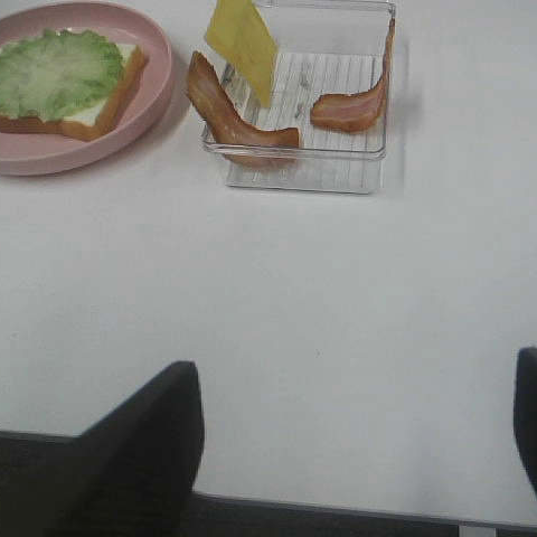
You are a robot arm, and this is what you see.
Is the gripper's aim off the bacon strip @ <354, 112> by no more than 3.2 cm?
yes
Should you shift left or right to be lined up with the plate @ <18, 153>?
left
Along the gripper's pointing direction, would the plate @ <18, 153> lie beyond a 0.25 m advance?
yes
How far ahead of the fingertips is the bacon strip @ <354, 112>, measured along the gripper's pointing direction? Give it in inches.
about 14.5 in
